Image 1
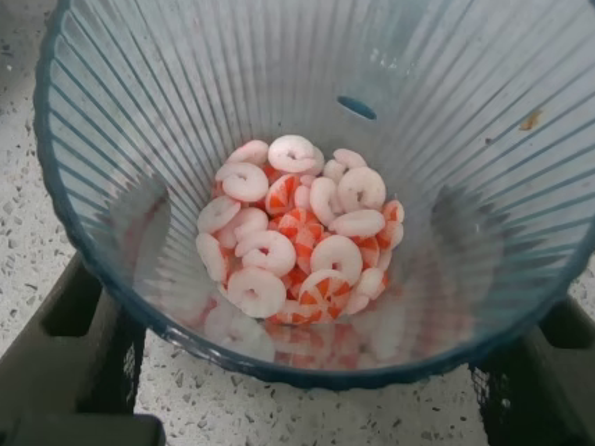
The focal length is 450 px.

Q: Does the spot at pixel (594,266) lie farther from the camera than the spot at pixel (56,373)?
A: yes
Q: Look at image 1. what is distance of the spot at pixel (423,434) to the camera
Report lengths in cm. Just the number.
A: 15.5
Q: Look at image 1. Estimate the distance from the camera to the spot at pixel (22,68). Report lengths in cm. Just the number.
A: 17.8
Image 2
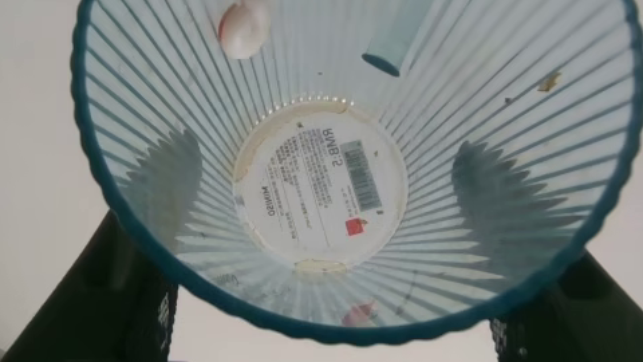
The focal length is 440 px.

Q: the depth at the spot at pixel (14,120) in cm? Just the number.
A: 38.5
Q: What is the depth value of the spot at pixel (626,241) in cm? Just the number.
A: 35.6
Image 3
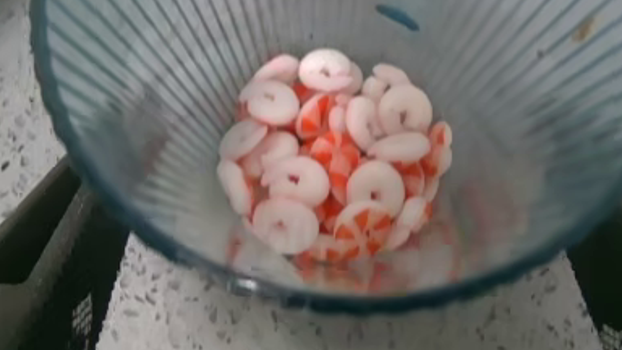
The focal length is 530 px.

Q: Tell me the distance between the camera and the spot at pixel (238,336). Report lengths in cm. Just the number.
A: 16.2
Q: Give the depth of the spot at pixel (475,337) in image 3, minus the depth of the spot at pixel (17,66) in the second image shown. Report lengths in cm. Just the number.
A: -21.0
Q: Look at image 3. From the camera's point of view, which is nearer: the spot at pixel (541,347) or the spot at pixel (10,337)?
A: spot at pixel (10,337)
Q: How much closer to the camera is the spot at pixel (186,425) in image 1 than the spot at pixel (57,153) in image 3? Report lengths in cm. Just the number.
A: 2.4
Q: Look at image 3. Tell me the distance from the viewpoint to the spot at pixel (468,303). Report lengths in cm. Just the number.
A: 16.4
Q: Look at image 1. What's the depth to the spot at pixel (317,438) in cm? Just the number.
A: 15.1
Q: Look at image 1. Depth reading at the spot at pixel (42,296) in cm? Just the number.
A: 15.7
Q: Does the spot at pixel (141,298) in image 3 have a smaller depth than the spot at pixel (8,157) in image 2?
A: yes
